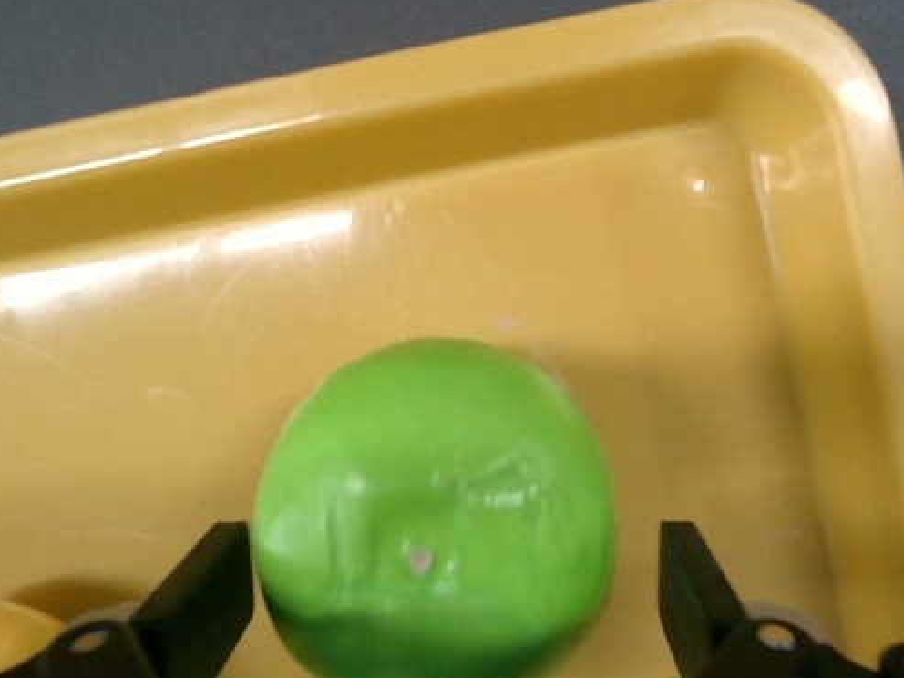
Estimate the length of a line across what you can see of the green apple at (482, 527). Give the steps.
True size ~ 6.6 cm
Edge pixels: (252, 527), (615, 527)
Apparent size = 615 - 252 = 363 px
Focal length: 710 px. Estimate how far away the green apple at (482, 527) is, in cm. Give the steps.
Depth = focal length * true size / apparent size = 710 * 6.6 / 363 = 12.9 cm
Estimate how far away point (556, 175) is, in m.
0.189
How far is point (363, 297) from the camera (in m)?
0.189
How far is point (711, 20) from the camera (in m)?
0.158
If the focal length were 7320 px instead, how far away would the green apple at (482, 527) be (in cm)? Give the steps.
Depth = focal length * true size / apparent size = 7320 * 6.6 / 363 = 133.1 cm
